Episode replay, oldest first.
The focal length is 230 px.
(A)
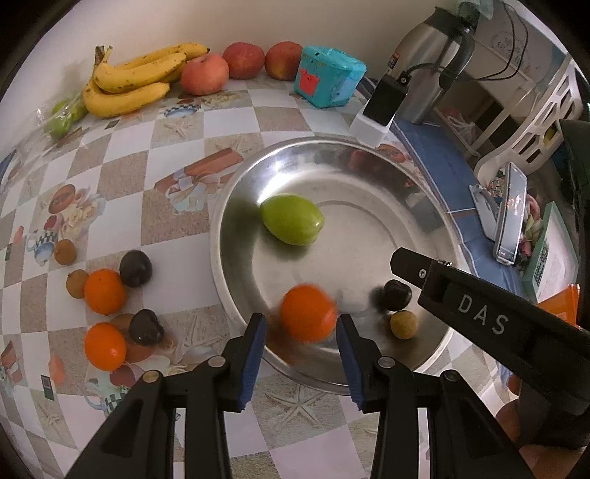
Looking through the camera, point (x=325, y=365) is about 149 mm away.
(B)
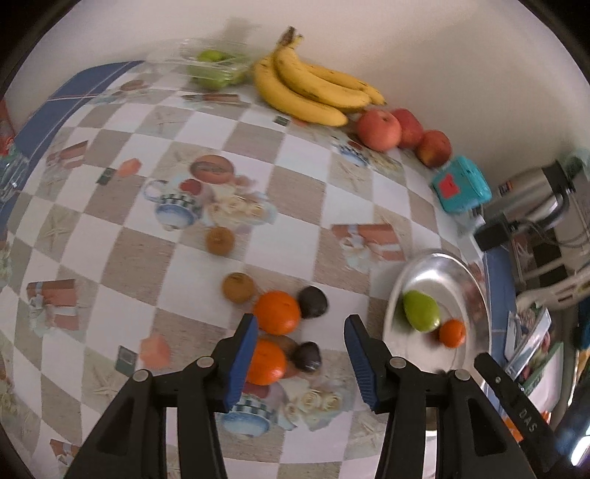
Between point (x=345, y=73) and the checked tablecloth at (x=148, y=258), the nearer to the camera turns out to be the checked tablecloth at (x=148, y=258).
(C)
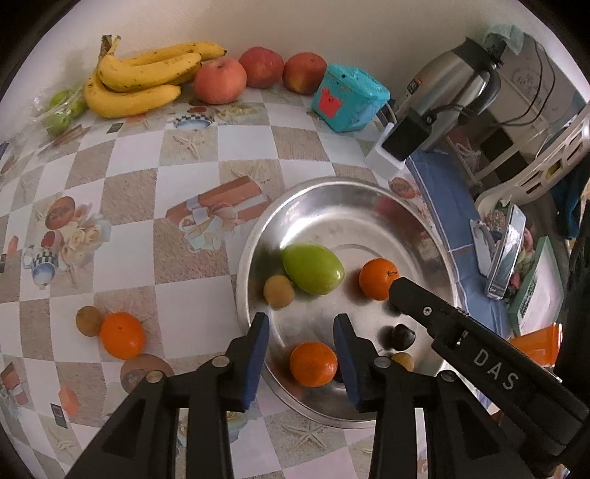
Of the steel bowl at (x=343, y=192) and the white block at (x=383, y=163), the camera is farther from the white block.
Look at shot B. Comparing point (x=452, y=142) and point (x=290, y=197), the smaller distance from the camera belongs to point (x=290, y=197).
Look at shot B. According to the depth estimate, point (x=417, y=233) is 288 mm from the camera.
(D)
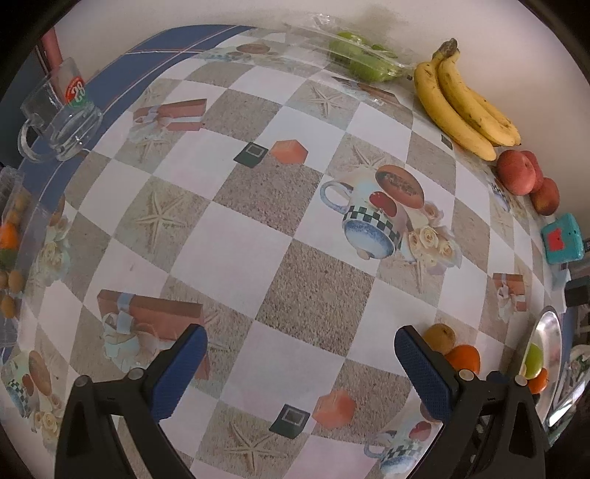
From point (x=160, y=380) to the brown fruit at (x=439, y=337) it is 169 mm.
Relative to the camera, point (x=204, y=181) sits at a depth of 158 mm.
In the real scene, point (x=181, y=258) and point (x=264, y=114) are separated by 150 mm, point to point.
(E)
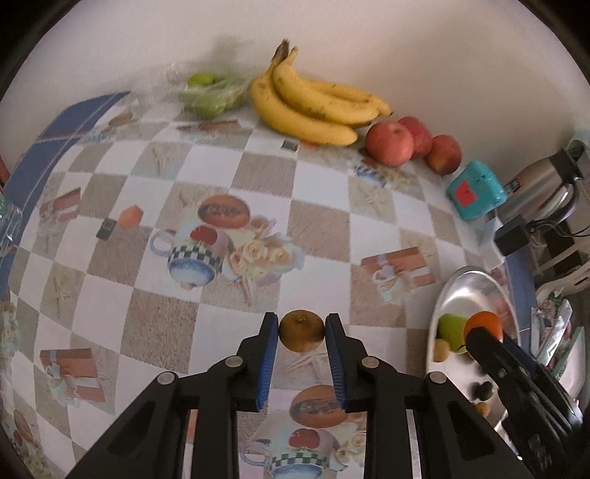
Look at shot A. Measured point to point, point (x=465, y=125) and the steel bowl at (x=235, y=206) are 617 mm apart.
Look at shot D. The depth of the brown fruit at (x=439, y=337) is 135 mm.
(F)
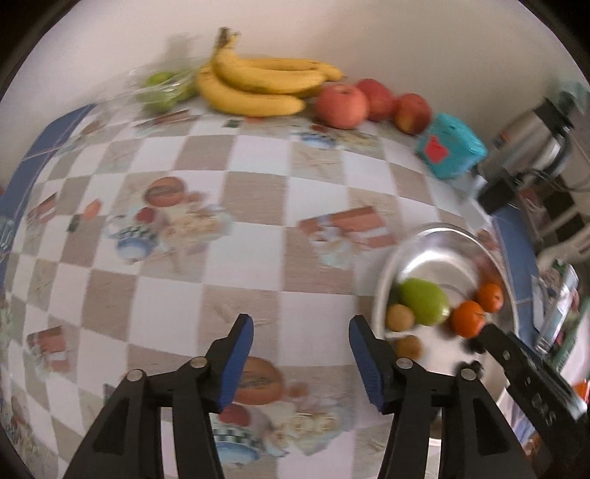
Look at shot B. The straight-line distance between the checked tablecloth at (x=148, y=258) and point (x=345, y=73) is 437 mm.
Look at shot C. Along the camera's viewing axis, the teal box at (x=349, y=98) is 232 mm out.
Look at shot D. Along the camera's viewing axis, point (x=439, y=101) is 198 mm out.
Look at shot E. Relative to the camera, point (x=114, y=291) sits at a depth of 155 mm.
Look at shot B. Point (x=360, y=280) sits 235 mm from the camera.
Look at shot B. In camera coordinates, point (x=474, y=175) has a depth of 271 mm.
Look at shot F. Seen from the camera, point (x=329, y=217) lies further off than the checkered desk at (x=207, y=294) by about 47 mm.
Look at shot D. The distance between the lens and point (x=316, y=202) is 167 mm.
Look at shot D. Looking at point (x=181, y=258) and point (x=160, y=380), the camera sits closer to point (x=160, y=380).
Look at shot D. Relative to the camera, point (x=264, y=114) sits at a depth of 181 mm.
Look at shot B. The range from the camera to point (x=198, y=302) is 179 mm.
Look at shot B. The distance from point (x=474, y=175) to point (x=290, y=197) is 307 mm.
